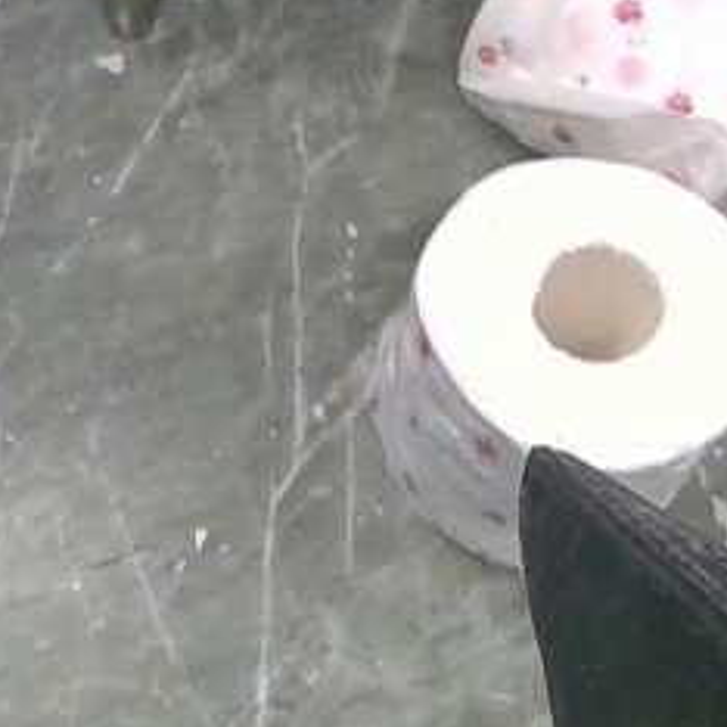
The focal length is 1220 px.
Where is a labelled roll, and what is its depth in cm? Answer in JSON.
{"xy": [588, 315], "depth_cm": 38.1}
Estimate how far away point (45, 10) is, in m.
0.56
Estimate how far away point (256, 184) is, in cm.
52.0
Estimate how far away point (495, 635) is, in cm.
43.8
